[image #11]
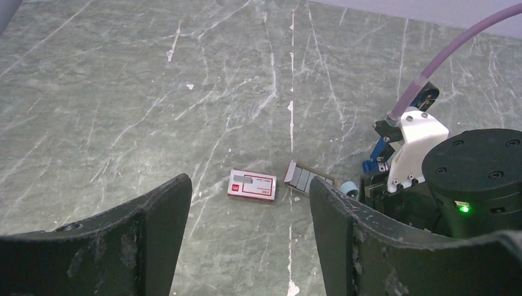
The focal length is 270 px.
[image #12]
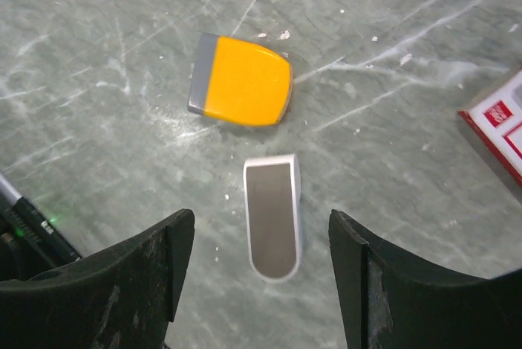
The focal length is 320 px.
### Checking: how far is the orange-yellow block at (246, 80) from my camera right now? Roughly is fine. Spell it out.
Seven inches.

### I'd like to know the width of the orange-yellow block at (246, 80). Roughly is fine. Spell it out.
Two inches.

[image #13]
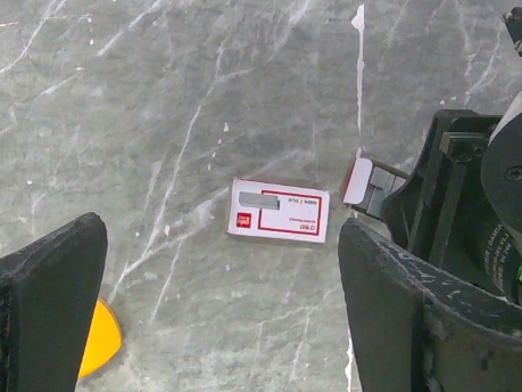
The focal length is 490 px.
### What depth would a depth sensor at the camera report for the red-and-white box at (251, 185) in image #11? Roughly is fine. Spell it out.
Fifteen inches.

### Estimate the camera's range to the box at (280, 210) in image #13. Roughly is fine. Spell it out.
Thirteen inches.

